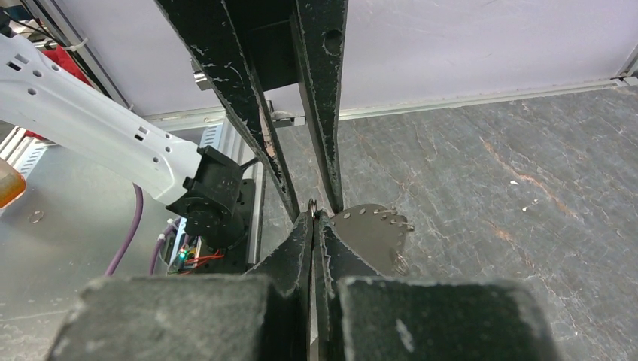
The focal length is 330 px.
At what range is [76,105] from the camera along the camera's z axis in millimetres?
291

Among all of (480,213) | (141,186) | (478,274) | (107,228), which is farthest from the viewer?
(107,228)

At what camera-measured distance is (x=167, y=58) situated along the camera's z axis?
59.3cm

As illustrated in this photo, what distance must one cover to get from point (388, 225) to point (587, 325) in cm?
33.7

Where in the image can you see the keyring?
[402, 264]

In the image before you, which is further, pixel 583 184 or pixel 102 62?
pixel 102 62

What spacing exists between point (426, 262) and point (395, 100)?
376mm

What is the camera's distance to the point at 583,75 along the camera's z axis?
64.5 cm

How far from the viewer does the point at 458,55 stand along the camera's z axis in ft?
1.981

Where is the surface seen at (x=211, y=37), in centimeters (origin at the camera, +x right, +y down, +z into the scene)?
(-3.7, -5.0, 11.4)

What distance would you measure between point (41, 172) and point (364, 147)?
614 millimetres

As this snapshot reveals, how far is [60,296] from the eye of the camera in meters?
0.451

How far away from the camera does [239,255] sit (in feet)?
1.467

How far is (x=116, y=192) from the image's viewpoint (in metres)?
0.562

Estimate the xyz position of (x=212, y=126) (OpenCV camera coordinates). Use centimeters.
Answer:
(-20.7, -10.9, 64.3)

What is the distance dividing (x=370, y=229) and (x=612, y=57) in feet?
2.433

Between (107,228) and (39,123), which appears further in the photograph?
(107,228)

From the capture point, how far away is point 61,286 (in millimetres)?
460
